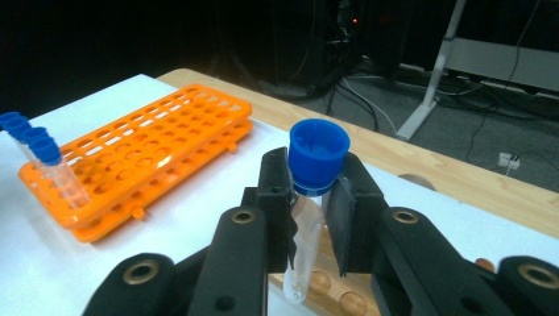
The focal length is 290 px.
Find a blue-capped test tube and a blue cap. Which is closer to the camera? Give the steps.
Blue-capped test tube: at (44, 146), depth ≈ 21.5 cm
Blue cap: at (319, 145), depth ≈ 8.5 cm
Compare the depths: 8.5 < 21.5
Closer to the camera: blue cap
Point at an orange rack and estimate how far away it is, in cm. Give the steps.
Position in the image: (139, 154)
Edges: (47, 208), (251, 110)
Apparent size = √((251 − 47)² + (208 − 110)²) = 226 px
Real size ≈ 23.6 cm
Distance from the camera = focal length × real size ÷ apparent size = 290 × 23.6 ÷ 226 = 30.3 cm
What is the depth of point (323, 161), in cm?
7.9
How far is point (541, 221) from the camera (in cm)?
30.3
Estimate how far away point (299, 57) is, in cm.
153.5
